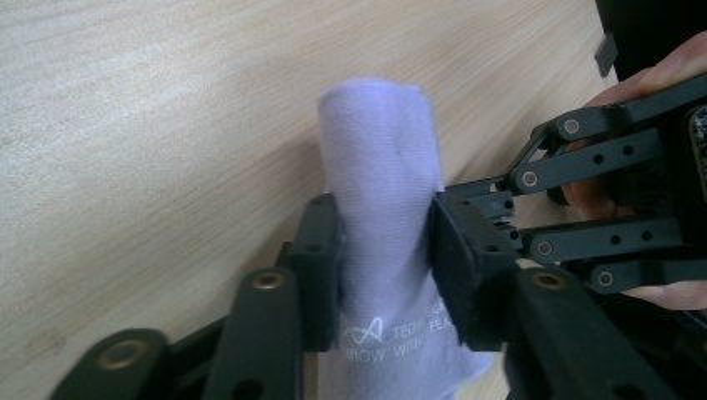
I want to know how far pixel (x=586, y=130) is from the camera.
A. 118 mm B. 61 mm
A. 118 mm
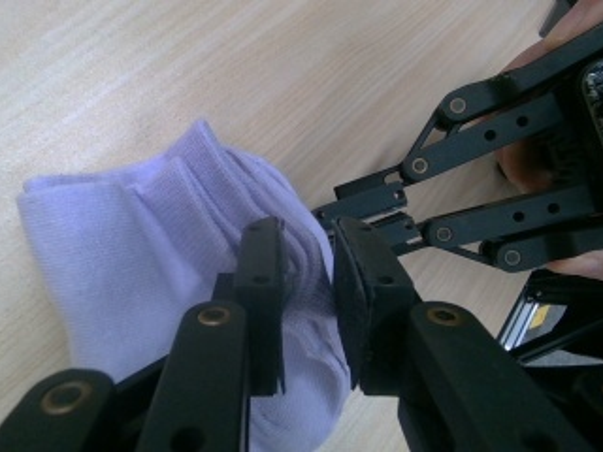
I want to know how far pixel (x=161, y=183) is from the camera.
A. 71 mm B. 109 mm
B. 109 mm
